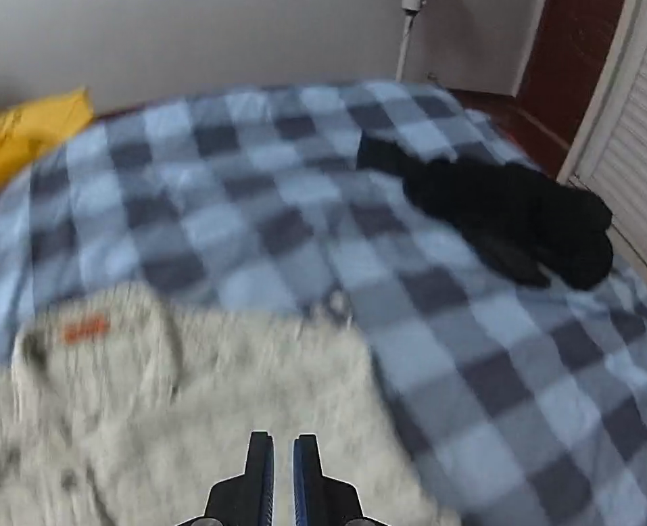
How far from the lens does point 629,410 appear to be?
414mm

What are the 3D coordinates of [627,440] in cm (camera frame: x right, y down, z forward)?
(38.9, 19.6, 38.6)

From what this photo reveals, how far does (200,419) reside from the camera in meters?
0.363

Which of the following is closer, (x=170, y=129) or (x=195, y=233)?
(x=195, y=233)

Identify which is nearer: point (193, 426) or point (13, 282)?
point (193, 426)

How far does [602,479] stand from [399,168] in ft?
1.849

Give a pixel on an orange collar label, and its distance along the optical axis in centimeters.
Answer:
[84,328], 41.2 centimeters

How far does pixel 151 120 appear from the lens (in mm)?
685

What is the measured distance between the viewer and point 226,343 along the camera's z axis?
0.426 m

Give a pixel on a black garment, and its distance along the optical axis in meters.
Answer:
(513, 219), 0.599 meters

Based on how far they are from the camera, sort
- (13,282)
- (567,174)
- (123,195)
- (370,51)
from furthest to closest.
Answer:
(370,51), (567,174), (123,195), (13,282)

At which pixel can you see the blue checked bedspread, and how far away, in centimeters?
(277, 191), 61.8 centimeters

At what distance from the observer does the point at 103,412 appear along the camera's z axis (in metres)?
0.345

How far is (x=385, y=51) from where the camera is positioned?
1984 millimetres

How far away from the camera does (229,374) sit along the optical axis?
0.403 metres

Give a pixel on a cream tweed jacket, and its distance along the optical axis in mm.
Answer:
[141, 428], 342 mm

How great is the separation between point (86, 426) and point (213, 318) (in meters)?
0.182

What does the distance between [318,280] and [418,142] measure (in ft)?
1.330

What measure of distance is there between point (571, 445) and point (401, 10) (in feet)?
6.861

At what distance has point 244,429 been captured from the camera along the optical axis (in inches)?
14.30

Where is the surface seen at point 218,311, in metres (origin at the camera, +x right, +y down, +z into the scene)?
(-0.117, 0.053, 0.454)
